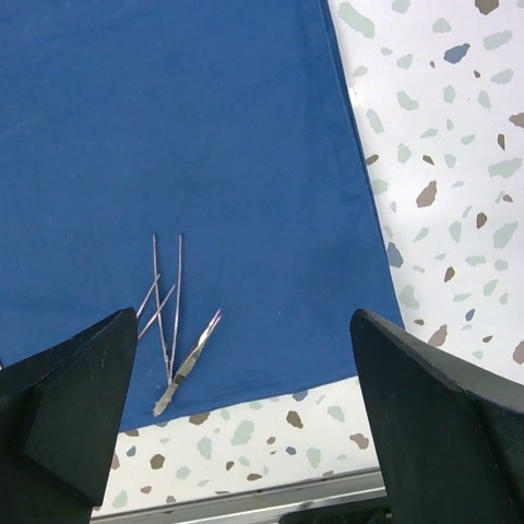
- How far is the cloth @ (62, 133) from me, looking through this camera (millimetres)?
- 309 millimeters
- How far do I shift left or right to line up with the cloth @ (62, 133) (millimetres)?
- left by 133 millimeters
